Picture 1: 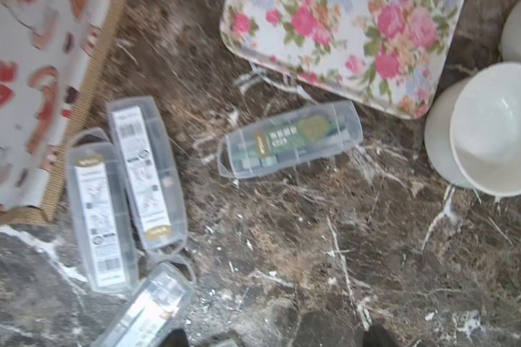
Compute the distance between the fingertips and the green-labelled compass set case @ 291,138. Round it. 20 cm.
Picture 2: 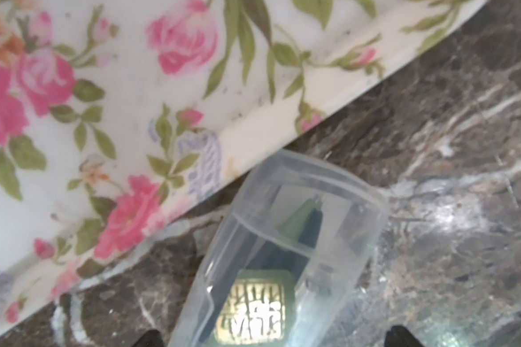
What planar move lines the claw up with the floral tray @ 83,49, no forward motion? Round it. 5 cm left; 8 cm up.
